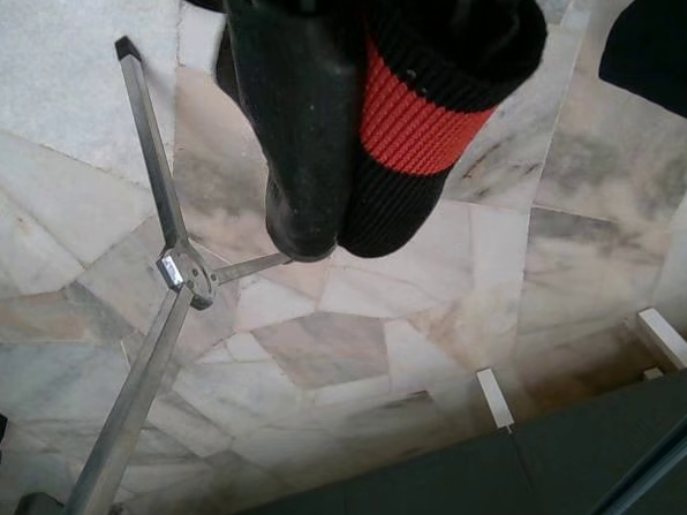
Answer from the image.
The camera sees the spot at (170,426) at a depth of 1.15 m.
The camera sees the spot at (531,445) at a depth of 0.86 m.
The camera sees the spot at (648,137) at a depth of 0.80 m.
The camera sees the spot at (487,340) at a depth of 1.06 m.
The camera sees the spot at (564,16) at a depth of 0.66 m.
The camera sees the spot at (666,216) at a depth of 0.90 m.
